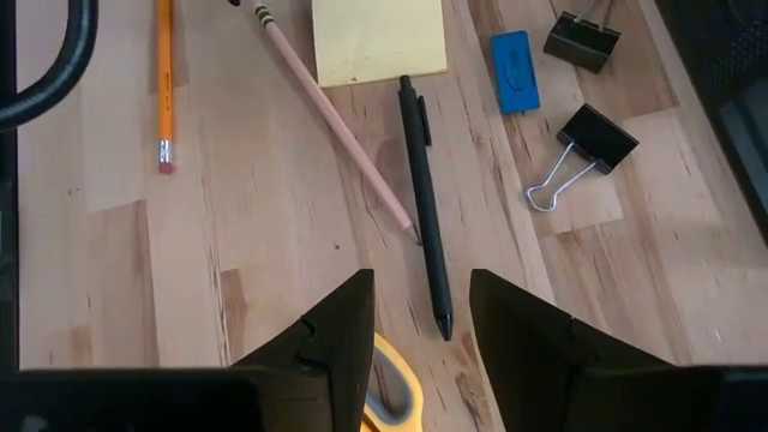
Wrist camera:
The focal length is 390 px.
Rejecting the object shown higher in the frame, which of the tiny blue block at column 510, row 46 or the yellow-handled scissors at column 385, row 353 would be chosen?

the yellow-handled scissors

If y increases upward from the bottom of the image, is the y of the yellow-handled scissors at column 385, row 353 minus the y of the silver clip at column 532, row 190 positive or negative?

negative

Of the two sideways gaps around the tiny blue block at column 510, row 46, is the gap to the left border the larger one?

yes

To grab the orange pencil at column 166, row 109 from the side while staying clear of the yellow-handled scissors at column 385, row 353, approach from its left or right side, camera's view?

left

Is the tiny blue block at column 510, row 46 more or less of a hazard to an arm working on the left side of the view than to one on the right?

less

If the photo were cut along a vertical line running between the black pen at column 412, row 102 and the orange pencil at column 166, row 109, which piece would hold the black pen at column 412, row 102, the right or left one?

right

